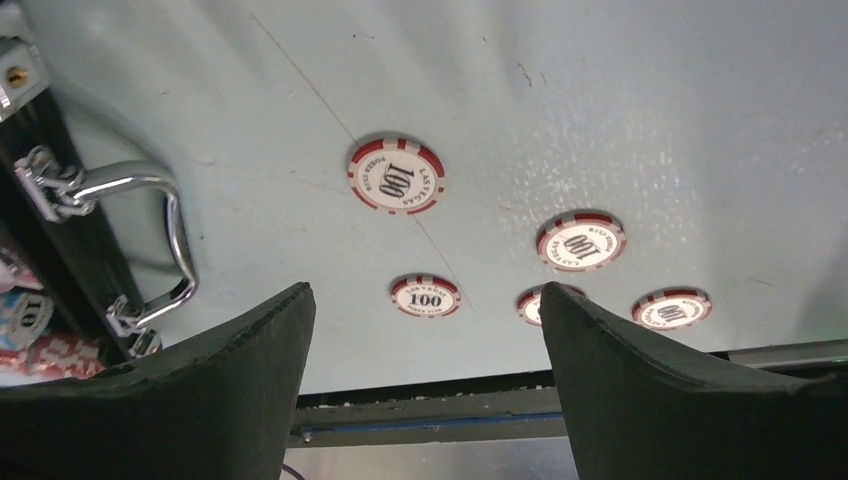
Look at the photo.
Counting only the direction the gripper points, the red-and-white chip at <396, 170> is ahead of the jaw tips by 2.0 inches.
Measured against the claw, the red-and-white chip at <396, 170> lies left.
